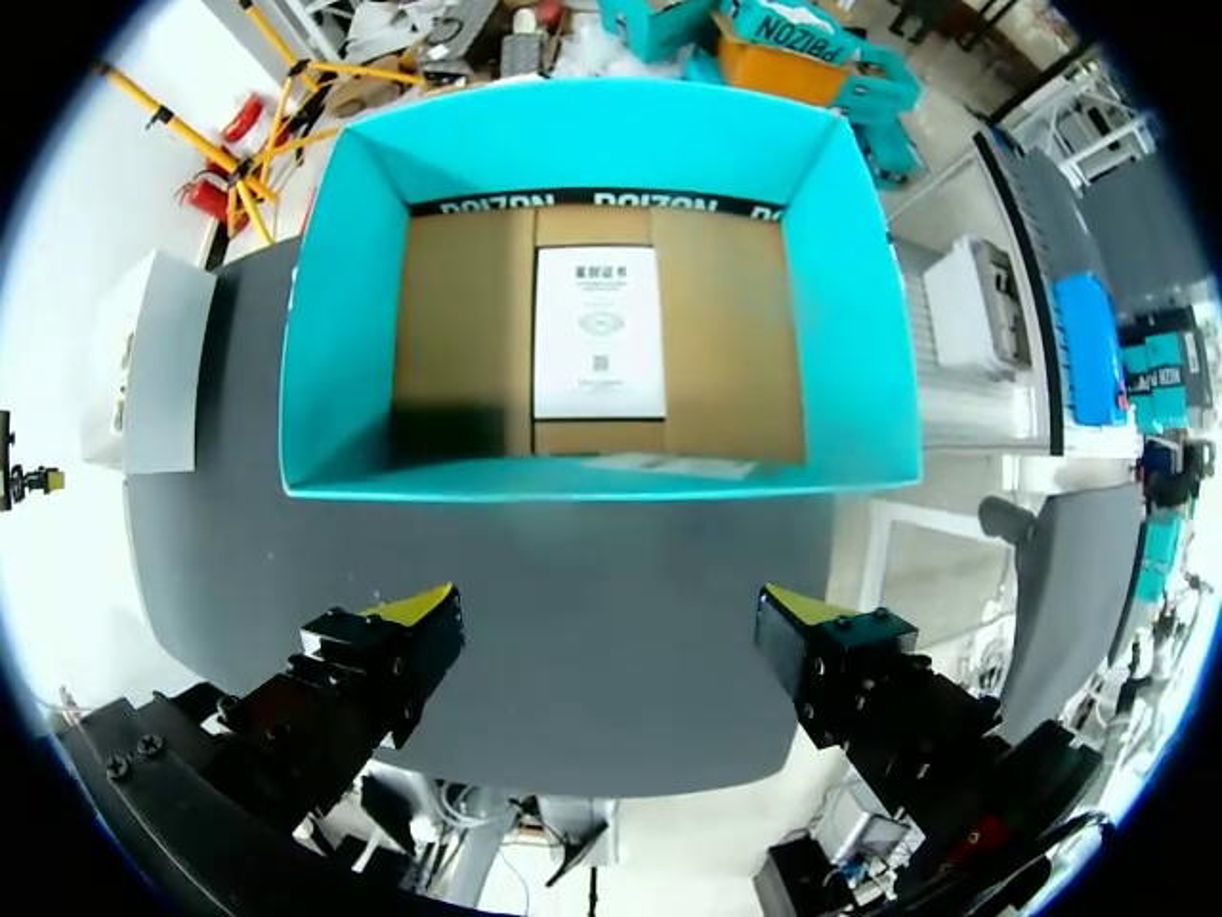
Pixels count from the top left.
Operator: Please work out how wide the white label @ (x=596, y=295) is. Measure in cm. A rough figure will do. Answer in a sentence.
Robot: The width across the white label @ (x=596, y=295) works out to 11 centimetres.
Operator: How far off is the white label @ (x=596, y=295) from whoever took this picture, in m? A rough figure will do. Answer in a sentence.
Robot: The white label @ (x=596, y=295) sits 0.35 metres from the camera.
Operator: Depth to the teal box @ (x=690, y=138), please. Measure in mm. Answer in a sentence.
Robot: The teal box @ (x=690, y=138) lies at roughly 246 millimetres from the camera.
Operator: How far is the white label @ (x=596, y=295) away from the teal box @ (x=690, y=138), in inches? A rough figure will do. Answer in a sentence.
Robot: Between the white label @ (x=596, y=295) and the teal box @ (x=690, y=138), the distance is 7 inches.
